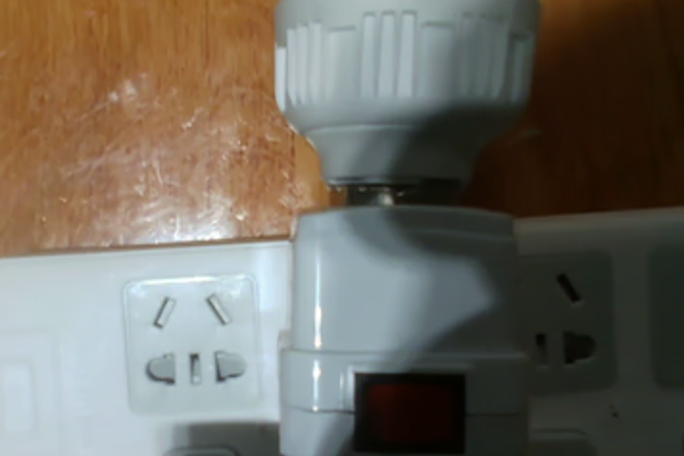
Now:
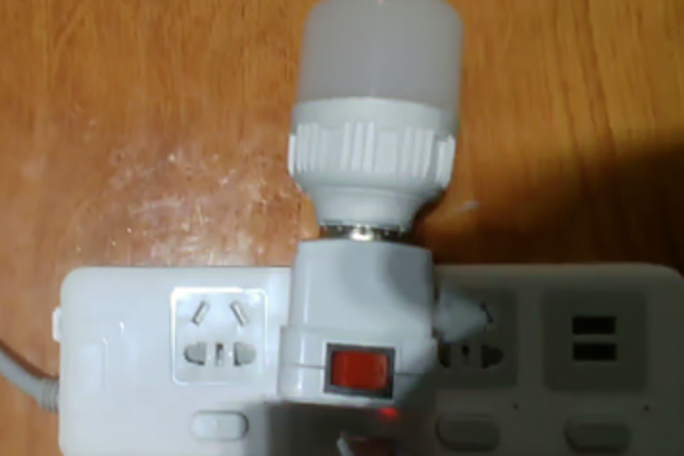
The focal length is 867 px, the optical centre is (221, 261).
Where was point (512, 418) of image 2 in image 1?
[610, 432]
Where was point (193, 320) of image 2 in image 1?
[154, 323]
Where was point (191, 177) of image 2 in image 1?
[142, 122]
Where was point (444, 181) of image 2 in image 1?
[522, 103]
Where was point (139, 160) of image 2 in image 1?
[69, 102]
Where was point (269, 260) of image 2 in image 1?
[258, 228]
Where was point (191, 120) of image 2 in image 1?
[136, 41]
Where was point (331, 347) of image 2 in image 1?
[362, 379]
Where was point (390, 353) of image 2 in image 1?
[458, 383]
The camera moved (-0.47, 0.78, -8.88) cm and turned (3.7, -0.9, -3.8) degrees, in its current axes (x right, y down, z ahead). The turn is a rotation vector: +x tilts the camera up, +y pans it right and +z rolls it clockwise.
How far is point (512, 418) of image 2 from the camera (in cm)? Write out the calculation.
Same point in image 1: (610, 432)
Lens distortion: small
Without the rotation = (610, 432) rotated by (-3.7, 0.9, 3.8) degrees = (619, 519)
Parallax in x = 619 − 512 = 107 px
Pixels from centre = 619 − 221 = 398 px
Depth = (focal length × move right − pixels from centre × move ahead) ÷ parallax = (867 × (-0.47) − 398 × (-8.88)) ÷ 107 = (-407.49 − (-3534.24)) ÷ 107 = 3126.75 ÷ 107 = 29.2 cm
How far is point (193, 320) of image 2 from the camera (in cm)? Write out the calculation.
Same point in image 1: (154, 323)
Lens distortion: small
Without the rotation = (154, 323) rotated by (-3.7, 0.9, 3.8) degrees = (161, 375)
Parallax in y = 375 − 320 = 55 px
Pixels from centre = 375 − 261 = 114 px
Depth = (focal length × move down − pixels from centre × move ahead) ÷ parallax = (867 × 0.78 − 114 × (-8.88)) ÷ 55 = (676.26 − (-1012.32)) ÷ 55 = 1688.58 ÷ 55 = 30.7 cm
